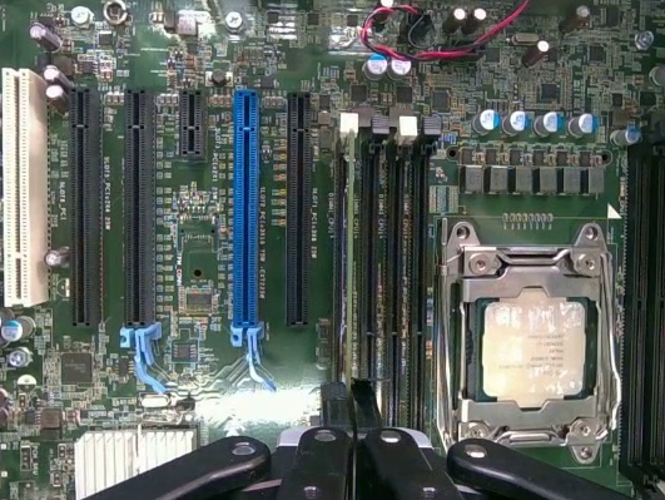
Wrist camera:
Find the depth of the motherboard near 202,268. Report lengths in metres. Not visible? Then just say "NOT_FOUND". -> ~0.195 meters
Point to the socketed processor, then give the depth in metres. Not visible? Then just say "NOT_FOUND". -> 532,355, 0.202 meters
